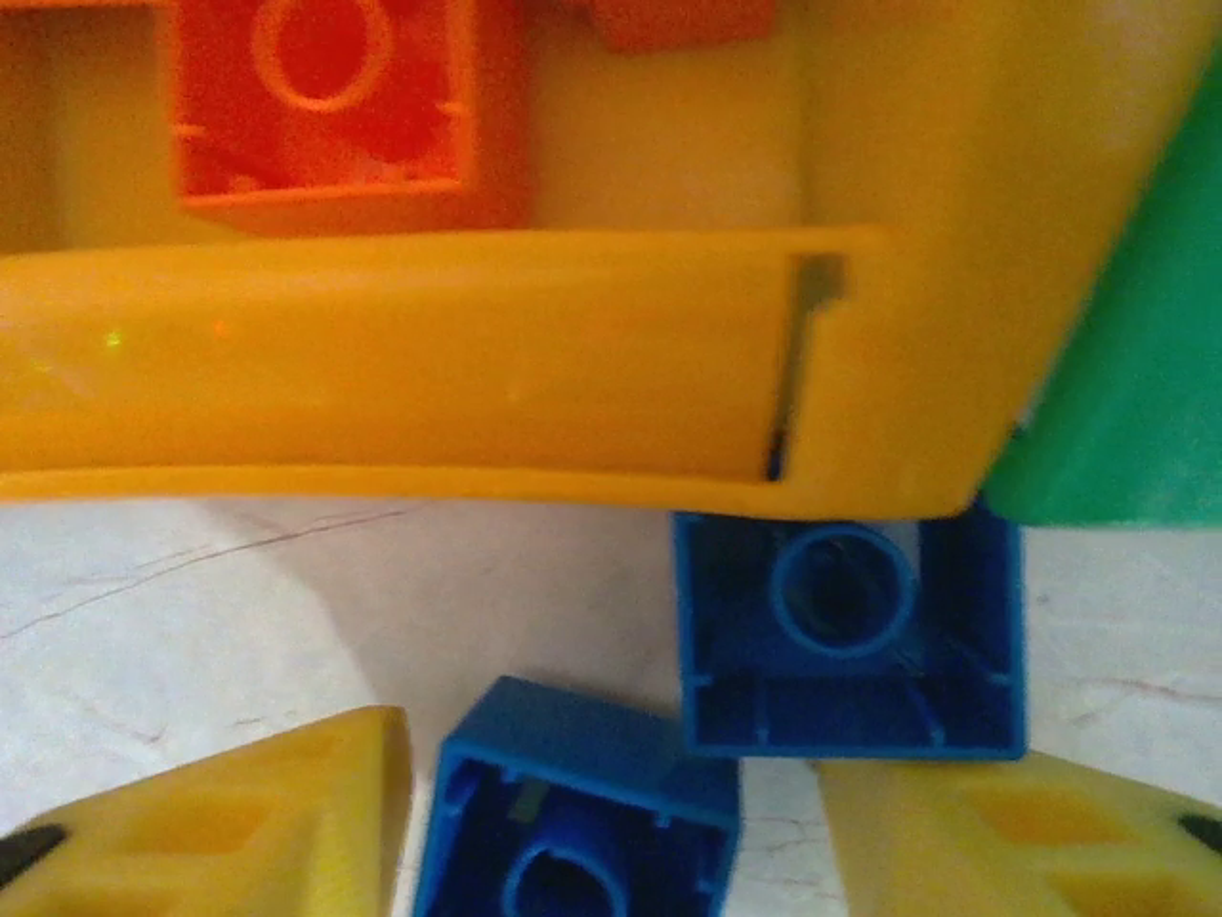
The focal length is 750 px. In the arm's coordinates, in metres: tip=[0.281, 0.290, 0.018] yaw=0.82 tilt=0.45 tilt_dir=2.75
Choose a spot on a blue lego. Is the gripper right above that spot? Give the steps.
Blue lego: pixel (575, 807)
Going straight down, the gripper lands at: (614, 744)
Gap right in the image ≈ -0.002 m
Gap up in the image ≈ -0.002 m
Image right, in the arm's axes = (cos(yaw), sin(yaw)) = (cos(0.82), sin(0.82)) = (0.682, 0.731)
Image up, in the arm's axes = (-sin(yaw), cos(yaw)) = (-0.731, 0.682)
Move = gap right · image right + gap up · image up = -0.002 · (0.682, 0.731) + (-0.002) · (-0.731, 0.682) = (0.000, -0.003) m
New position = tip + move = (0.281, 0.290) + (0.000, -0.003) = (0.281, 0.287) m
Distance to move = √(0.000² + (-0.003)²) = 0.003 m
Lined up (within 0.02 m)? 0.003 < 0.02, so yes
